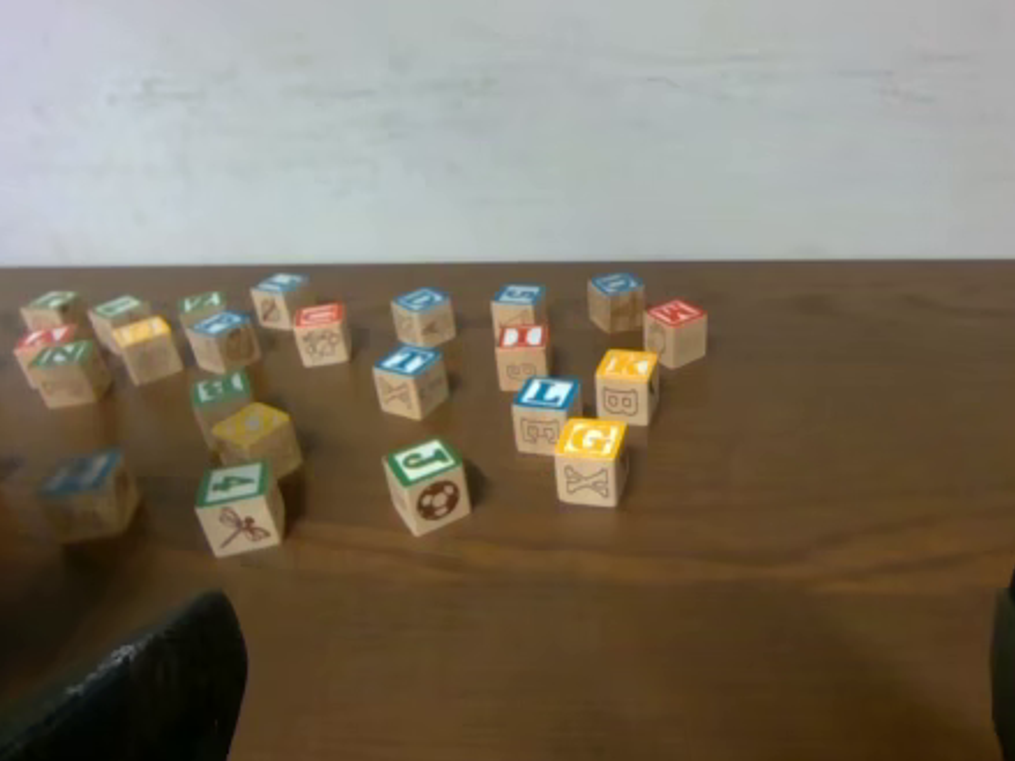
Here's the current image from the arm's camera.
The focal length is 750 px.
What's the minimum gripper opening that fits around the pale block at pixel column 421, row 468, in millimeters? 36 mm.
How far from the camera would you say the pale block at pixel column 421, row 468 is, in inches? 13.6 in.
